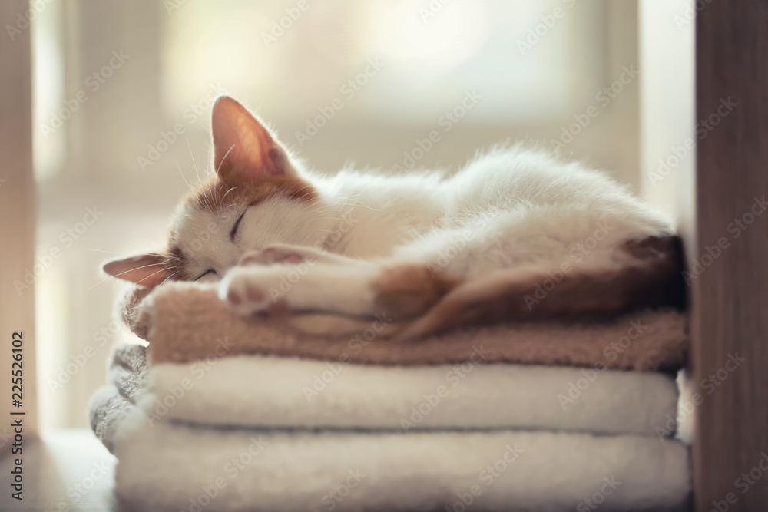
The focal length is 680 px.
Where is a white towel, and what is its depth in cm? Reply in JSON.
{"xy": [410, 398], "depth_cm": 34.7}
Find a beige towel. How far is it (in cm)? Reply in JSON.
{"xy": [368, 343], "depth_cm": 36.2}
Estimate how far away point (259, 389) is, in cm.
34.4
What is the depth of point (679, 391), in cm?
36.3
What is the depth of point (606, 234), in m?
0.389
